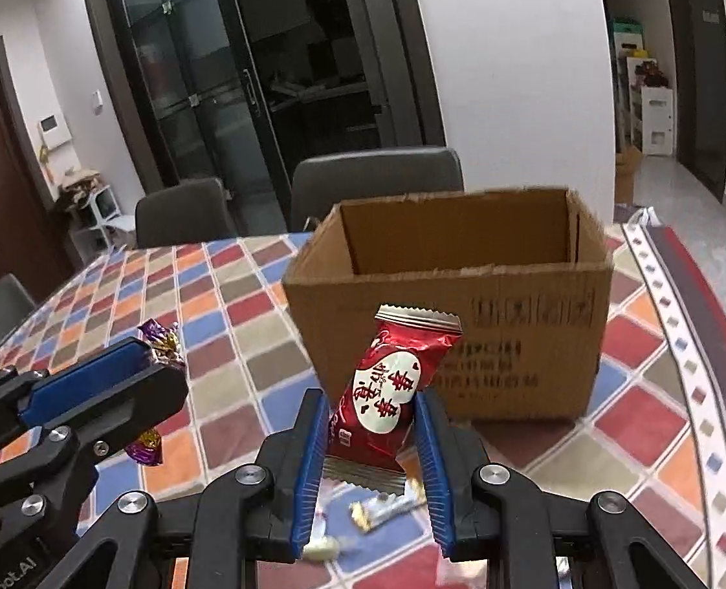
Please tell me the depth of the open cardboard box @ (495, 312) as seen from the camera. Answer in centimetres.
24.7 cm
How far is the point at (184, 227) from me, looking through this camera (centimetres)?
94.7 cm
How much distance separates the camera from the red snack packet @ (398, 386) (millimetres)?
115 mm
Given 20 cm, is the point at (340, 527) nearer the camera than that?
nope
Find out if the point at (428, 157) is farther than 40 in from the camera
nope
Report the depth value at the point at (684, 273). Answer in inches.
15.2 in
